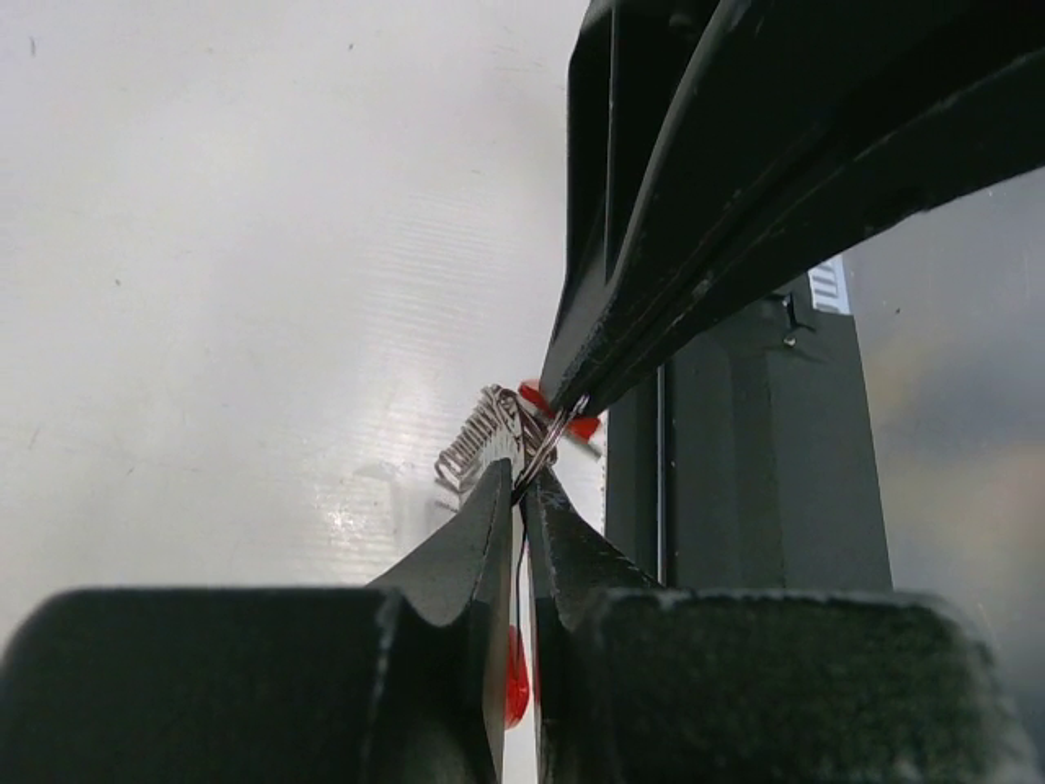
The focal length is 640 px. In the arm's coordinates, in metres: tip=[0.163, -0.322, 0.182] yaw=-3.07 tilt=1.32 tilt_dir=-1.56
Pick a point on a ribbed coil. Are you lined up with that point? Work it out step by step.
Ribbed coil: pixel (480, 438)
Spot straight below the gripper: (438, 586)
Error right in the image ≈ -0.005 m (measured in the arm's xy plane; from this camera angle, the point appears right of the landing spot)
Error up in the image ≈ 0.018 m
Image right, in the arm's axes = (cos(yaw), sin(yaw)) = (cos(-3.07), sin(-3.07)) = (-0.997, -0.072)
Image up, in the arm's axes = (-sin(yaw), cos(yaw)) = (0.072, -0.997)
Move = error right * image right + error up * image up = -0.005 * (-0.997, -0.072) + 0.018 * (0.072, -0.997) = (0.006, -0.018) m
Goal = tip + move = (0.163, -0.322) + (0.006, -0.018) = (0.169, -0.340) m
Length of the move = sqrt(0.006^2 + (-0.018)^2) = 0.019 m
Lined up (within 0.02 m)? 0.019 < 0.02, so yes
